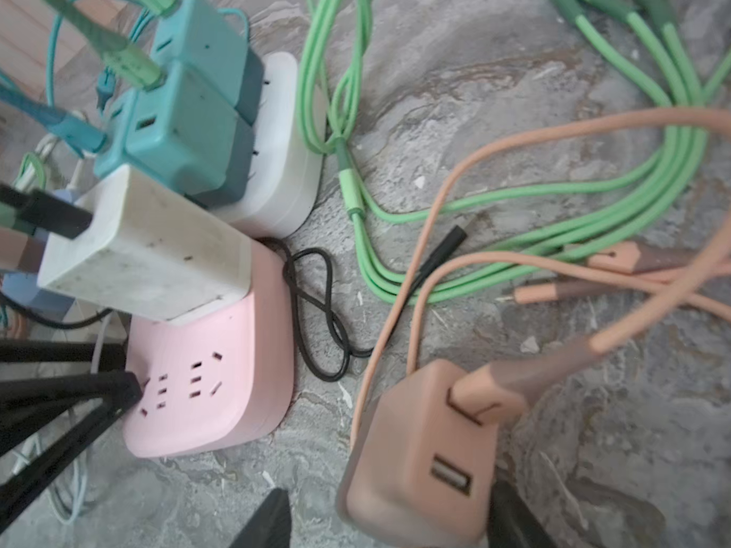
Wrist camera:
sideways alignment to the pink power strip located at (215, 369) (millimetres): left 72
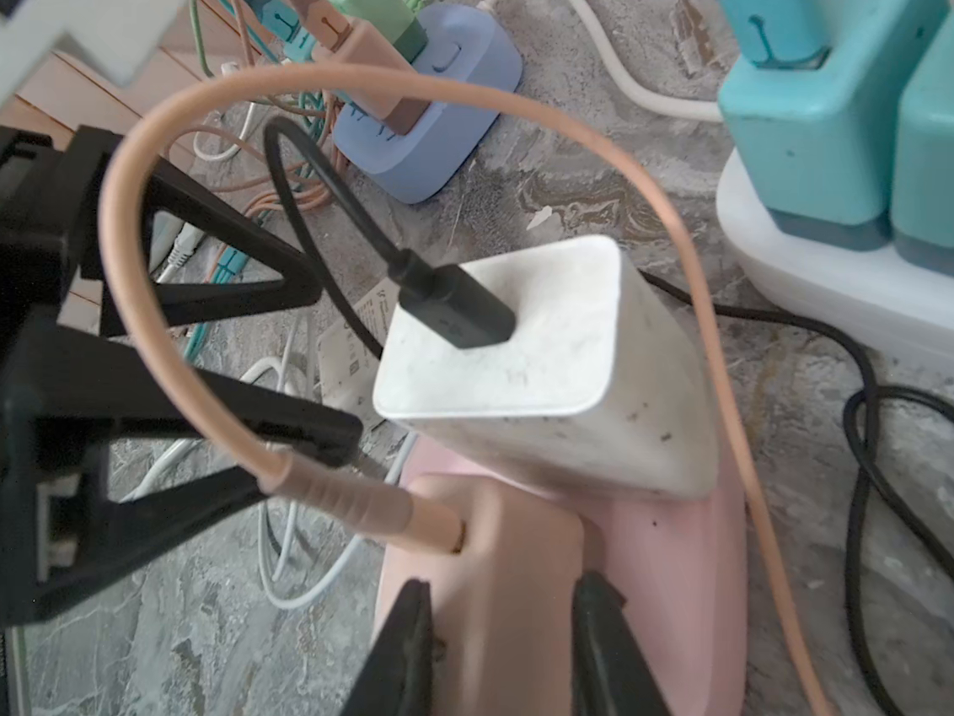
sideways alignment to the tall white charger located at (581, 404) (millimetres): right 16
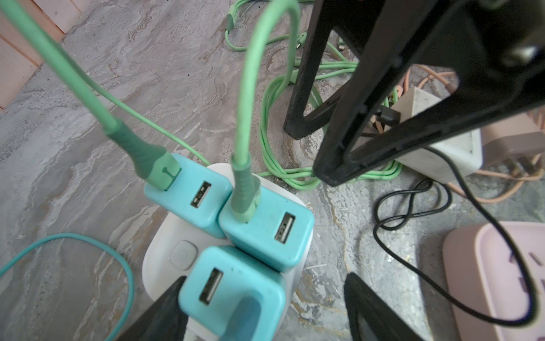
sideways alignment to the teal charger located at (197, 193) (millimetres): left 33
